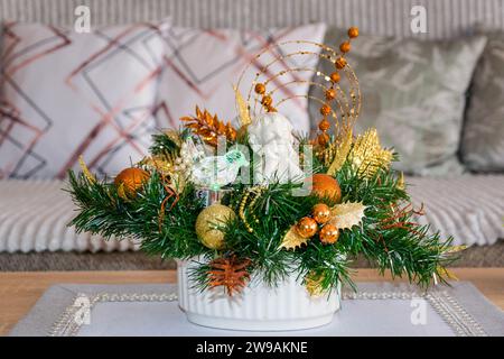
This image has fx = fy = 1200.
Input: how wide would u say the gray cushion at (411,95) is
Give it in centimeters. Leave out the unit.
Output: 45.0
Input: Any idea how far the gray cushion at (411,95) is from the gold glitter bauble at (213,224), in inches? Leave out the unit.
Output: 59.8
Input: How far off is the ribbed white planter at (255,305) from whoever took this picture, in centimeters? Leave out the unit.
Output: 148.9
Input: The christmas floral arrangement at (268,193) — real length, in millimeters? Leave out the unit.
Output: 465
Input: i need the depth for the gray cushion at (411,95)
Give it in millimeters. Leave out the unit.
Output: 2839
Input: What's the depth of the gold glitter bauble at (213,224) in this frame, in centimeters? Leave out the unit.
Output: 140.3
